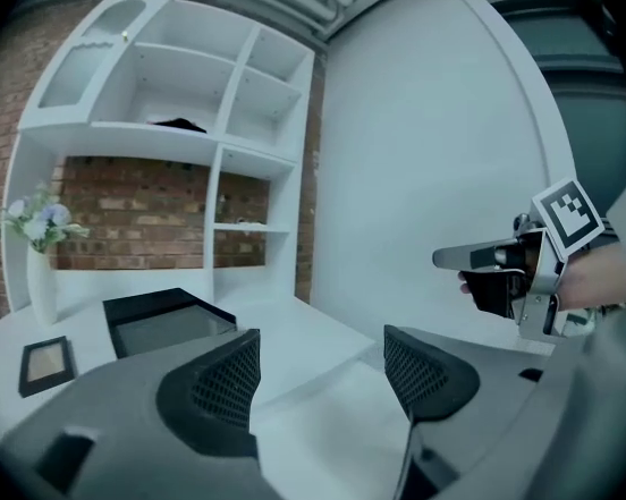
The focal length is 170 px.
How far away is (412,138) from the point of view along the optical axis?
542 millimetres

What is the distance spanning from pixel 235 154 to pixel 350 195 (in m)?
0.542

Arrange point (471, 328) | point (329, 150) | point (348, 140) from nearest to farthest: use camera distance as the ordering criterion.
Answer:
point (471, 328) < point (348, 140) < point (329, 150)

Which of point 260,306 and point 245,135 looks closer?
point 260,306

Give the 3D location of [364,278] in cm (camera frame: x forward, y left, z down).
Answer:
(74.3, -23.0, 12.8)

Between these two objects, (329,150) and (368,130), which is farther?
(329,150)

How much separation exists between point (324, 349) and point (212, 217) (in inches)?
17.38

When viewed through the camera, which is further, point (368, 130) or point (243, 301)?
point (368, 130)

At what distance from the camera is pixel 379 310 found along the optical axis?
67.9 cm

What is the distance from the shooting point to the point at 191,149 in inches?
17.16

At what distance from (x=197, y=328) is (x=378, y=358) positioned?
0.717 m

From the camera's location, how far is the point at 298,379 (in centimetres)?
25.3

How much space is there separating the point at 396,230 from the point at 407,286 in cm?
21.8

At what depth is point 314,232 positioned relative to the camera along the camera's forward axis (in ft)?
3.323

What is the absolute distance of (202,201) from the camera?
2.111ft

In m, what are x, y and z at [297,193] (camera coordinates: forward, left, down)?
(0.596, 0.056, -0.204)

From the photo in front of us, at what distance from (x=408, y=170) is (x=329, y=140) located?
1.835 feet

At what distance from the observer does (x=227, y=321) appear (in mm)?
295

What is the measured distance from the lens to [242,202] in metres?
0.747

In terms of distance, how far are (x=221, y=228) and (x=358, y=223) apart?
1.860 feet

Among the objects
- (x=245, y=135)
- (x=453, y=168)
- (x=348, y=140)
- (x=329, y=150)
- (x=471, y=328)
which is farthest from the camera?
(x=329, y=150)

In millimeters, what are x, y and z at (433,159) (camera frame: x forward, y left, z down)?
(488, -430, -324)

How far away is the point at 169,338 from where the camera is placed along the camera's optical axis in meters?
0.222
